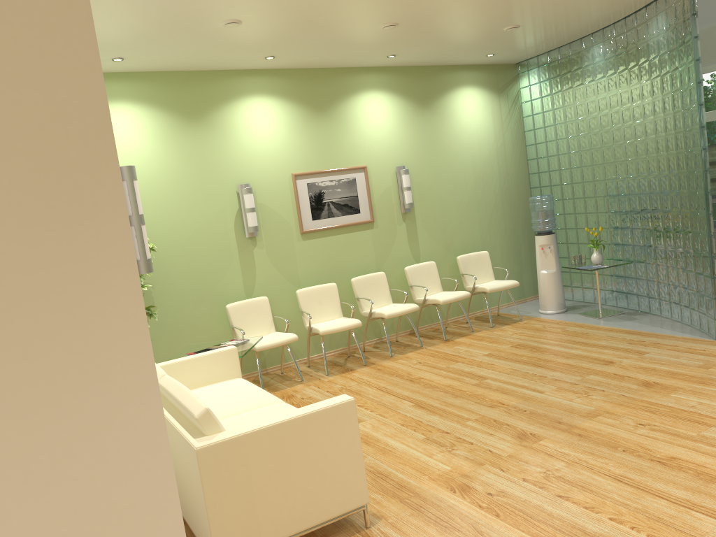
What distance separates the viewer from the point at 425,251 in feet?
26.3

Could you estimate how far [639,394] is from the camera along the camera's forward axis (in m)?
4.79

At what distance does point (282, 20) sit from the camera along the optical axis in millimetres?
5205

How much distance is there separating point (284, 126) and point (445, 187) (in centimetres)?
235

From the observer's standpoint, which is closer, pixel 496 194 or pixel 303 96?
pixel 303 96

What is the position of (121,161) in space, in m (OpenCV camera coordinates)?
(-2.35, -1.07, 6.17)

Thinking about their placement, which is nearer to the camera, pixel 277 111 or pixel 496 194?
pixel 277 111

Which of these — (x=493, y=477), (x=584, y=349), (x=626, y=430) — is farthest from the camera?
(x=584, y=349)

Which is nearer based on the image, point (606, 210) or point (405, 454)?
point (405, 454)

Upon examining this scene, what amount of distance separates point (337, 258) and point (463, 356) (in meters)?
1.92

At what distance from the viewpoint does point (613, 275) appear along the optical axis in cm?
775

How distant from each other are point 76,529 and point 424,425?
2.95m

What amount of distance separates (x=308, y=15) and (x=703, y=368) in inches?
174

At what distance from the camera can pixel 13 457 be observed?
217 cm

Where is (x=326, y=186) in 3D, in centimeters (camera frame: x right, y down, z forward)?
(-37, -97, 729)

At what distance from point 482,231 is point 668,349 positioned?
3.20 m

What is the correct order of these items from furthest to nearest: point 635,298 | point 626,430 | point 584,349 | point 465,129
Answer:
point 465,129 → point 635,298 → point 584,349 → point 626,430

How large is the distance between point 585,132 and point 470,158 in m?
1.47

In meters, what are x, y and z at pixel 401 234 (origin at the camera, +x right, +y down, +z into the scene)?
(0.55, -0.43, 7.83)

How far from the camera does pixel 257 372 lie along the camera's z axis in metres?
6.93

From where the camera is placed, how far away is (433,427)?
4712 millimetres

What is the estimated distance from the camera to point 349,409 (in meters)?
3.31

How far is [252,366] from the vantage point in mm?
6902
